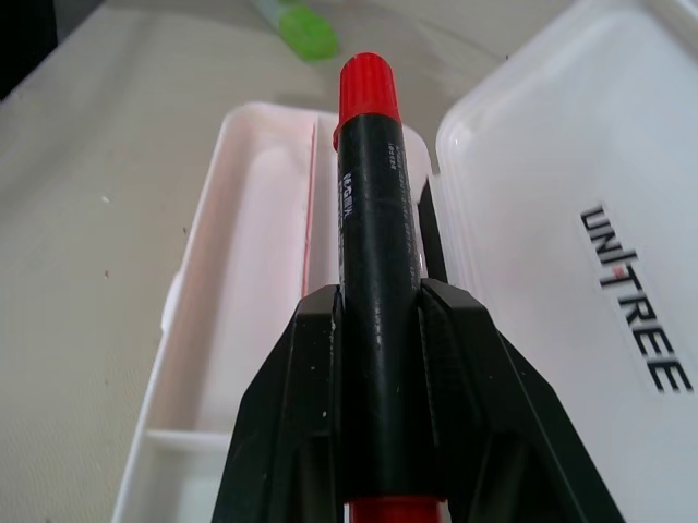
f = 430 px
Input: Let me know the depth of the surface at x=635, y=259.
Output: 10.8 cm
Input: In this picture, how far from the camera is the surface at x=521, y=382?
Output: 6.2 cm
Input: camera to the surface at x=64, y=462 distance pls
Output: 11.4 cm
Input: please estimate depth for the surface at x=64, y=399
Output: 12.4 cm
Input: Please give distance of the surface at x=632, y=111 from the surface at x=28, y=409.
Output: 19.1 cm
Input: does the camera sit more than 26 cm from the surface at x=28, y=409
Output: No
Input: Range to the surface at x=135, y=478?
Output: 11.2 cm
